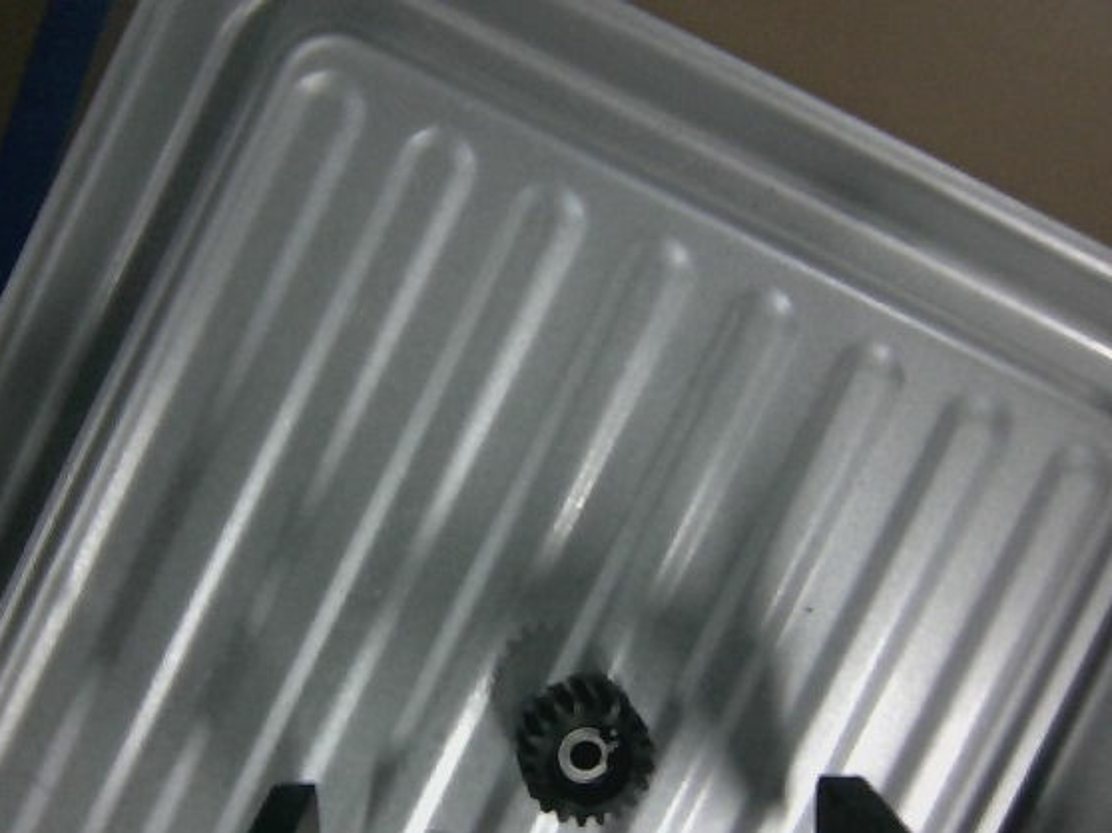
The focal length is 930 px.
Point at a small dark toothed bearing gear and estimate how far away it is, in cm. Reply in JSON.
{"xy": [584, 748], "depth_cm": 14.8}
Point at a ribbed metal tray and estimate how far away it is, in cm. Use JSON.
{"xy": [447, 357], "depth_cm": 15.4}
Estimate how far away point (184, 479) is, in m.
0.154
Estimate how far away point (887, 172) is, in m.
0.153
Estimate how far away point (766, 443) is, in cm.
15.5
